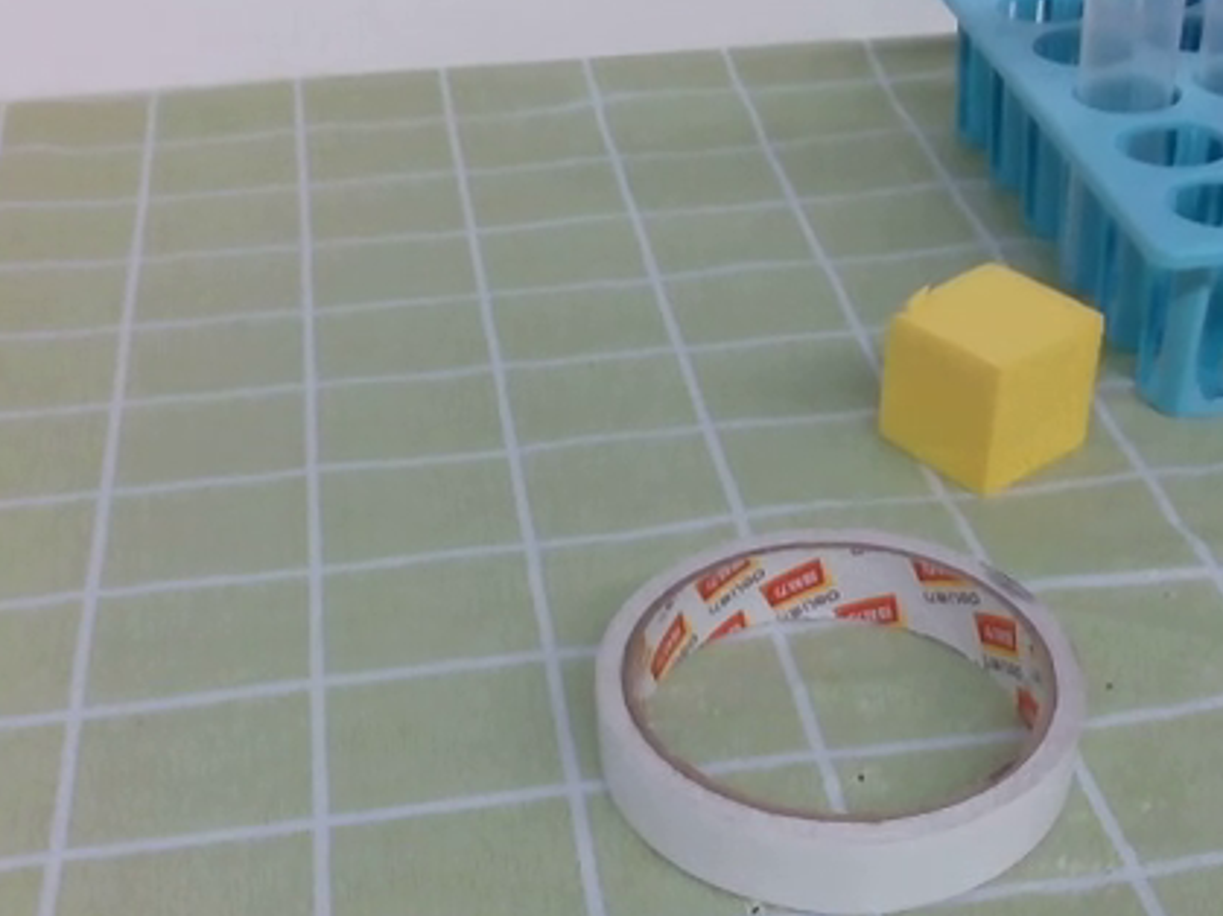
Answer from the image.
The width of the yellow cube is 5.2 centimeters.
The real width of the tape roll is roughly 9.0 centimeters.
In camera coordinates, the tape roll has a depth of 30.9 centimeters.
